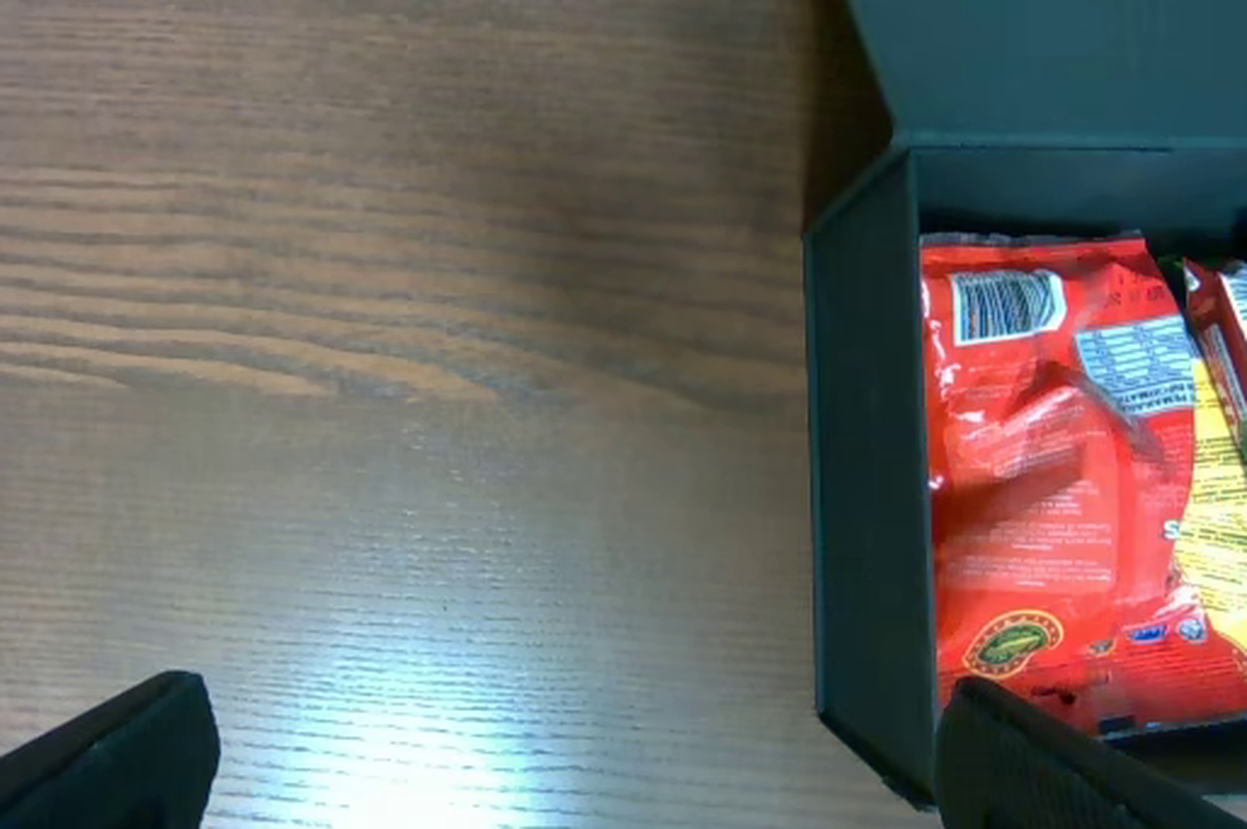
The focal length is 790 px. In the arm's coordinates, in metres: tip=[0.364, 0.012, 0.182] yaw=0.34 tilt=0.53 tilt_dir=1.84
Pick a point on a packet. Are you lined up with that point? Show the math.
Packet: pixel (1061, 391)
Going straight down, the gripper lands at: (543, 573)
Gap right in the picture: about 0.154 m
Gap up in the picture: about 0.059 m
Picture right, in the arm's axes = (cos(yaw), sin(yaw)) = (cos(0.34), sin(0.34)) = (0.943, 0.333)
Picture up, in the arm's axes = (-sin(yaw), cos(yaw)) = (-0.333, 0.943)
Move = gap right * picture right + gap up * picture up = 0.154 * (0.943, 0.333) + 0.059 * (-0.333, 0.943) = (0.126, 0.107) m
New position = tip + move = (0.364, 0.012) + (0.126, 0.107) = (0.490, 0.119) m
Length of the move = sqrt(0.126^2 + 0.107^2) = 0.165 m
Lined up (within 0.02 m)? 0.165 >= 0.02, so no
